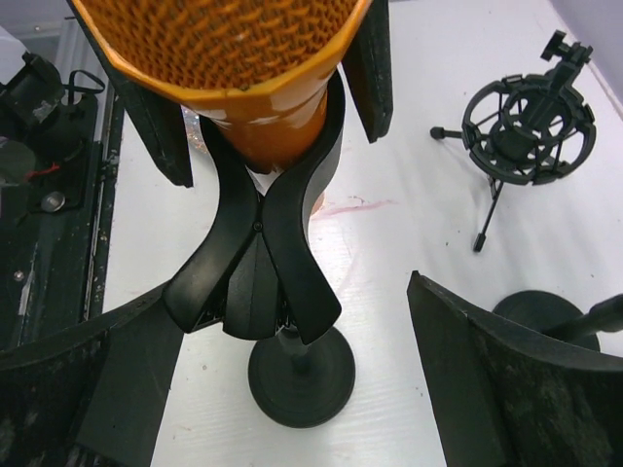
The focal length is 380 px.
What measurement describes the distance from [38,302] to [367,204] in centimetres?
40.9

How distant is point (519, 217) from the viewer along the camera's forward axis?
470mm

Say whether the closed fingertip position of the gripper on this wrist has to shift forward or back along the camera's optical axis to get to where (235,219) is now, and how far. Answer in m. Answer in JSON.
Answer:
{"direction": "back", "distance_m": 0.035}

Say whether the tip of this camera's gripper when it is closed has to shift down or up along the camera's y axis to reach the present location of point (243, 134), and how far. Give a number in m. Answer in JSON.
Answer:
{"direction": "up", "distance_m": 0.045}

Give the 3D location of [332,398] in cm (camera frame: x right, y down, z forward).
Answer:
(1.8, 16.3, 38.1)

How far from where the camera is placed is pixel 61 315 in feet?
1.425

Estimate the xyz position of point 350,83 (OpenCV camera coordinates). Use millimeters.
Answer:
(9, -38, 95)

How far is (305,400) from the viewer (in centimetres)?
38.2

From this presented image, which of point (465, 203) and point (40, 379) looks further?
point (465, 203)

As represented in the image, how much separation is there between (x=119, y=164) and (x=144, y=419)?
0.492 metres

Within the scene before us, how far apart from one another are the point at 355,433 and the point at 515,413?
0.343 meters

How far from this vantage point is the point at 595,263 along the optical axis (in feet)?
1.450

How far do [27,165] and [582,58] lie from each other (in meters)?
0.651

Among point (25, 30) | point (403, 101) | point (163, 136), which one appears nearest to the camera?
point (163, 136)

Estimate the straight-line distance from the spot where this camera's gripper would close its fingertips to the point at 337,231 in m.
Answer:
0.323

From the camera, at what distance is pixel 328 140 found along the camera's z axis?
0.119 m

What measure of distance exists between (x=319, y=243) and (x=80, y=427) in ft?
1.272

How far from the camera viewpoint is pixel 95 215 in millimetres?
494

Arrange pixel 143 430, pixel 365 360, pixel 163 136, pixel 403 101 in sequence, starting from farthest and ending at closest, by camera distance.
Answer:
1. pixel 403 101
2. pixel 365 360
3. pixel 143 430
4. pixel 163 136

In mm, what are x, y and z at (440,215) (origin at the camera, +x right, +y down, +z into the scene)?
(157, -25, 474)

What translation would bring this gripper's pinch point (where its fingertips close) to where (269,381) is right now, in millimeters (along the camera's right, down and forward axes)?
(-40, 131, 242)

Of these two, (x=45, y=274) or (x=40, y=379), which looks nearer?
(x=40, y=379)

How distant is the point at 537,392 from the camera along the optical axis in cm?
6.4

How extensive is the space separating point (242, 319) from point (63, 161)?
1.739 ft

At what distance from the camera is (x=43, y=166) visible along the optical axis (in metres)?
0.514

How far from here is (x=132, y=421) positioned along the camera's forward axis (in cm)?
10.3

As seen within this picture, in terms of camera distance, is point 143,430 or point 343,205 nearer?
point 143,430
